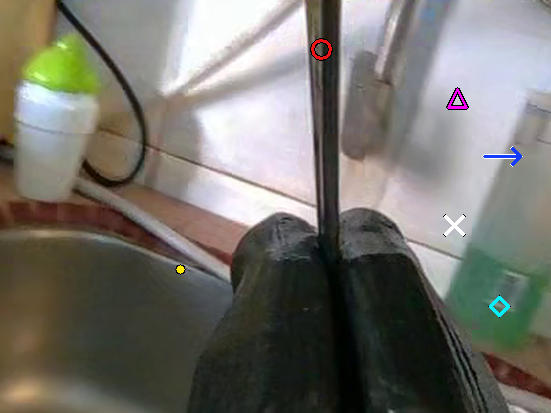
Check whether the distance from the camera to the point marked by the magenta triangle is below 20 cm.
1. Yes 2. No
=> 2
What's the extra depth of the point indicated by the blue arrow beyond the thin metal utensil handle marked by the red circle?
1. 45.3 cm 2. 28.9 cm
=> 2
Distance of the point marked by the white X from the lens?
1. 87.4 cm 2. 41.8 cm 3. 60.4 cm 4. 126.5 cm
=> 2
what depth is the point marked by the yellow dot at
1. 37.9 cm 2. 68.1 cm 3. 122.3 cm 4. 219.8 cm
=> 1
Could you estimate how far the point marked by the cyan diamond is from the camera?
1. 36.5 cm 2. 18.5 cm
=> 1
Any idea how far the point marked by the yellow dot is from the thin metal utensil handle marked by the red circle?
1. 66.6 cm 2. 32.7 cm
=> 2
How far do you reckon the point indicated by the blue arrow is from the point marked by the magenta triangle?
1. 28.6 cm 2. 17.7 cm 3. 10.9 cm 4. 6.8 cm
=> 4
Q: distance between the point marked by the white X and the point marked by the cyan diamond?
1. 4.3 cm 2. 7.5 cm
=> 2
